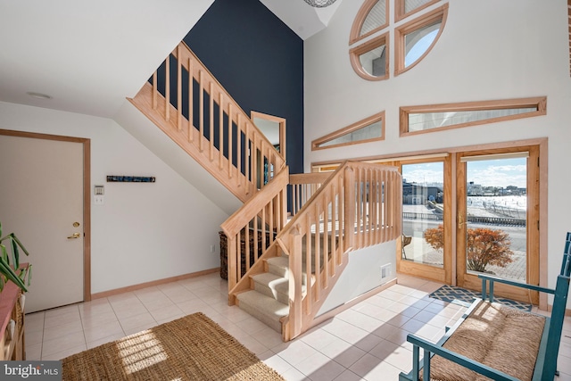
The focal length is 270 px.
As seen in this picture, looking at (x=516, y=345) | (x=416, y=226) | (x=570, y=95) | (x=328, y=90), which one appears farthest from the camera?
(x=328, y=90)

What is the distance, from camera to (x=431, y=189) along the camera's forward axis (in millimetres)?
4367

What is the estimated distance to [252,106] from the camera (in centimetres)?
543

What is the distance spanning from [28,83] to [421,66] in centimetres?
494

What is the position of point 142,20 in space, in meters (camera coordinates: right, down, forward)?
(-0.92, -1.09, 1.74)

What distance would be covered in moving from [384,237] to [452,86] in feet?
7.82

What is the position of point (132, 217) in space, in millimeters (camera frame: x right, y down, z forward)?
(-2272, 397, 4031)

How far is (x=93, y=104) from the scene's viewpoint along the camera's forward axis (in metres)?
3.23

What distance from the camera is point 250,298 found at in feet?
10.8

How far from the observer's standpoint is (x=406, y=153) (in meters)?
4.38

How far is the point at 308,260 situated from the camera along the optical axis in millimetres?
2779

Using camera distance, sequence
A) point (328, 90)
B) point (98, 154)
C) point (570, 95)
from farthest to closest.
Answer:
point (328, 90), point (98, 154), point (570, 95)

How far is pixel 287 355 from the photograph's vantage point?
95.4 inches

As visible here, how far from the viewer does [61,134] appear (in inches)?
137

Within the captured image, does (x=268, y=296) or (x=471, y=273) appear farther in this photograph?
(x=471, y=273)

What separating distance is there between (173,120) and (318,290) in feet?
8.52

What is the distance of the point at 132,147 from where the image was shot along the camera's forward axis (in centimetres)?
402

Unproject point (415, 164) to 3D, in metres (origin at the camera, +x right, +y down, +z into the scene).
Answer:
(2.16, -0.43, 4.52)

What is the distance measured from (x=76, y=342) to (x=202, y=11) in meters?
3.20

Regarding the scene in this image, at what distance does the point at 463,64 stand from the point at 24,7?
4.62 meters

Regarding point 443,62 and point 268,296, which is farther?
point 443,62

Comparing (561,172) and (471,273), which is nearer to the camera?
(561,172)

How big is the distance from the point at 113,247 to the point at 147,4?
11.1 ft
